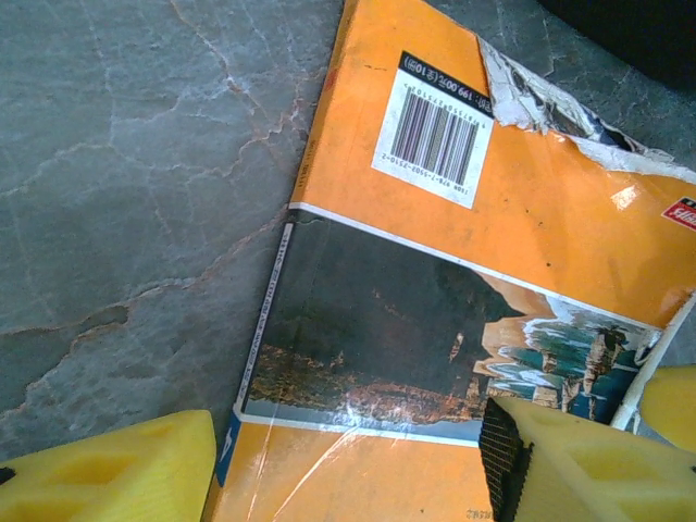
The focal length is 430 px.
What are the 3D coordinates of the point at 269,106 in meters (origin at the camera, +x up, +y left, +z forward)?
(0.040, 0.019, 0.109)

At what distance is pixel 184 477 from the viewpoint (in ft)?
0.257

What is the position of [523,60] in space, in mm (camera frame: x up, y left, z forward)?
(70, -63, 147)

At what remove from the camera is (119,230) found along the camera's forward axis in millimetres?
96

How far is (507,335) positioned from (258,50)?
0.110 metres

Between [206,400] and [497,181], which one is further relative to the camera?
[497,181]

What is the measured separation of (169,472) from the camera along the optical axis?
72mm

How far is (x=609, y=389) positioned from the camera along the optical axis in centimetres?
15.6

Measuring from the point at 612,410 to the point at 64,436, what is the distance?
17.5cm

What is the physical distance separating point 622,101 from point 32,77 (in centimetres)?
19.9

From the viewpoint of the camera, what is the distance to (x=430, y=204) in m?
0.120

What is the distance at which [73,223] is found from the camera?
9.2 centimetres

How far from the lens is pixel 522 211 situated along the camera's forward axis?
0.438 ft

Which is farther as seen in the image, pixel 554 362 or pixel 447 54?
pixel 554 362

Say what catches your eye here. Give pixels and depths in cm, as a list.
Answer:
- barcode (435, 136): 12.0 cm

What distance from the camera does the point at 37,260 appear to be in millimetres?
89

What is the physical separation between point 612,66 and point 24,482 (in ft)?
0.709

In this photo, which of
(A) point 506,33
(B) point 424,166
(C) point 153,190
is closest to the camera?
(C) point 153,190
